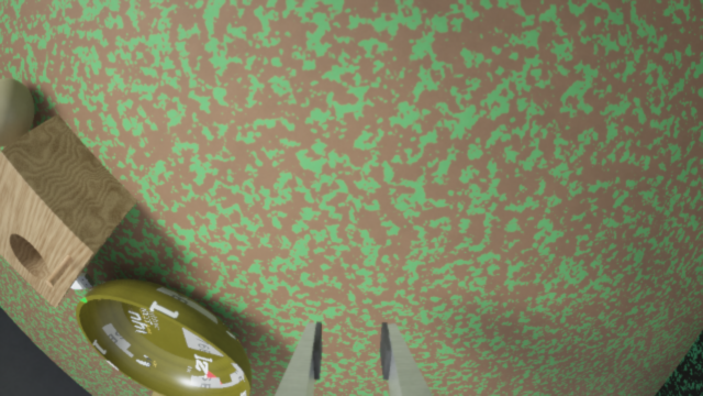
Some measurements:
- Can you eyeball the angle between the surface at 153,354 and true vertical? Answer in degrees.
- 50 deg.
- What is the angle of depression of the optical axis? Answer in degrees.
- 57 deg.
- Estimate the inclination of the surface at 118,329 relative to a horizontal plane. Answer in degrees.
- 44 deg.
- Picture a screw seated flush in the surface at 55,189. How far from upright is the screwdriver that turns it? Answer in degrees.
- 90 deg.
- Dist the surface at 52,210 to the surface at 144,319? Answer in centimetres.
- 14 centimetres.
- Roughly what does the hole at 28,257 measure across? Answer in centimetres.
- 4 centimetres.
